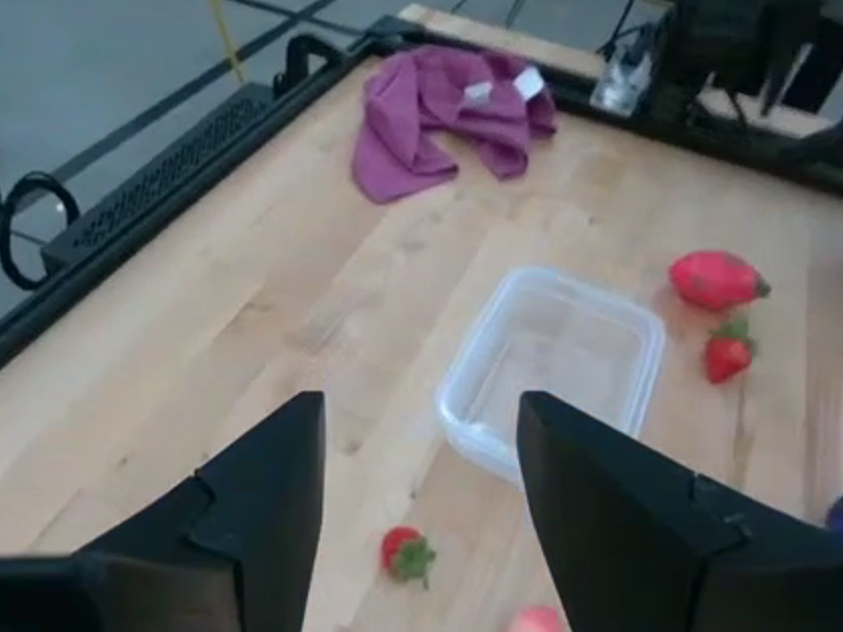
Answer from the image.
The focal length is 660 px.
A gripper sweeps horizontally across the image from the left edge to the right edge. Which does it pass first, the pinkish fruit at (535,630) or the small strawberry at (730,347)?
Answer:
the pinkish fruit
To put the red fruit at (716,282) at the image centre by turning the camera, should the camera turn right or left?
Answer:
right
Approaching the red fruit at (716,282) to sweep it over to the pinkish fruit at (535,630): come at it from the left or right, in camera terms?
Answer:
right
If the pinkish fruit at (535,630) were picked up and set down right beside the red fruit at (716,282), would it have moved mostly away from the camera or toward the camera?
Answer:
away from the camera
